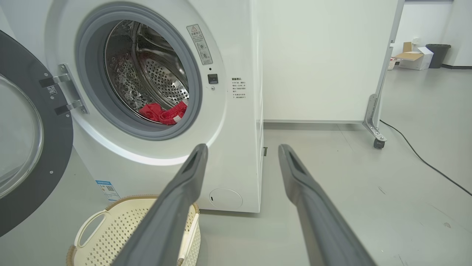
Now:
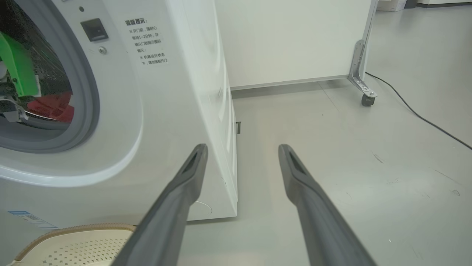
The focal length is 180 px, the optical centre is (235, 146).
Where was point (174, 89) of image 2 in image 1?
[244, 112]
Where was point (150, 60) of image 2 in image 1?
[237, 96]
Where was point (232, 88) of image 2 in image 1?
[265, 120]
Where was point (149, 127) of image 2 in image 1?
[223, 132]
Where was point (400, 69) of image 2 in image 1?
[414, 122]
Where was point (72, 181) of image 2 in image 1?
[157, 162]
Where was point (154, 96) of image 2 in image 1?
[232, 115]
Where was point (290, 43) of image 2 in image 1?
[315, 91]
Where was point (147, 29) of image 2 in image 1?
[241, 82]
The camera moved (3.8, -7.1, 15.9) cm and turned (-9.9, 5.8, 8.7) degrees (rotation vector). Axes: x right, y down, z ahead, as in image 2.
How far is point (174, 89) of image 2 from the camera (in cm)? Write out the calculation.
Match in image 1: (244, 112)
Lens distortion: small
Without the rotation = (244, 112) rotated by (9.9, -5.8, -8.7) degrees = (218, 79)
Shift in x = 218 - 174 = 44 px
Pixels from centre = 218 - 235 = -17 px
Depth = (focal length × move right - pixels from centre × move ahead) / shift = (180 × 3.8 - (-17) × 15.9) / 44 = (684 - (-270.3)) / 44 = 954.3 / 44 = 21.7 cm
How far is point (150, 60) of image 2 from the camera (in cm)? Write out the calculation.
Match in image 1: (237, 96)
Lens distortion: small
Without the rotation = (237, 96) rotated by (9.9, -5.8, -8.7) degrees = (208, 62)
Shift in x = 208 - 150 = 58 px
Pixels from centre = 208 - 235 = -27 px
Depth = (focal length × move right - pixels from centre × move ahead) / shift = (180 × 3.8 - (-27) × 15.9) / 58 = (684 - (-429.3)) / 58 = 1113.3 / 58 = 19.2 cm
